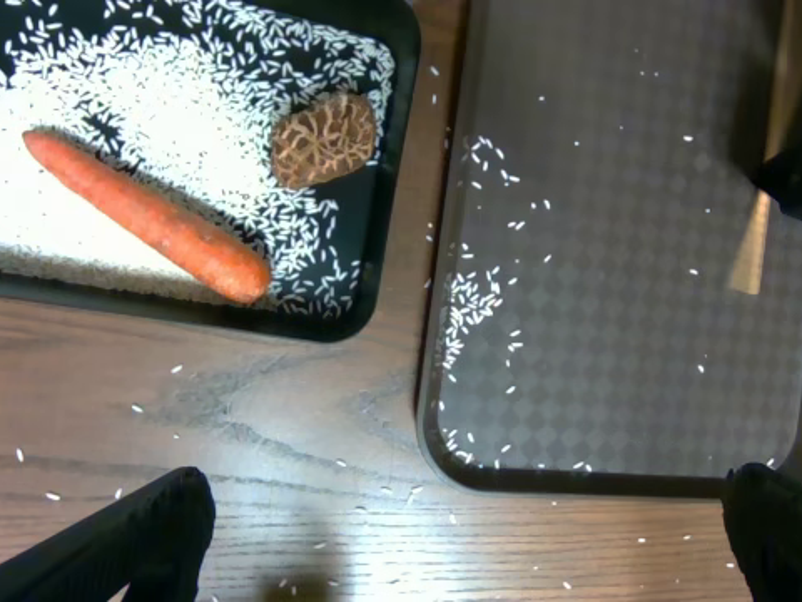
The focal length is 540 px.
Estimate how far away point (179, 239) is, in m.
0.273
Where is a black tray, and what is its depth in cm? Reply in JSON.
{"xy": [371, 208], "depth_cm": 31.9}
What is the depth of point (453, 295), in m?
0.333
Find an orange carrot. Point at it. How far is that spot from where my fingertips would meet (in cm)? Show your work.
Where the fingertips would meet: pixel (464, 493), depth ≈ 9.5 cm
Orange carrot: pixel (192, 243), depth ≈ 27.3 cm
Forward = object depth − fingertip depth = 27.3 − 9.5 = 17.8 cm
Right of the fingertips ≈ -13.9 cm
Down from the fingertips ≈ -6.3 cm
Distance = √(forward² + right² + down²) = √(17.8² + (-13.9)² + (-6.3)²) = 23.4 cm
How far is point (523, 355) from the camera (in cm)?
34.5
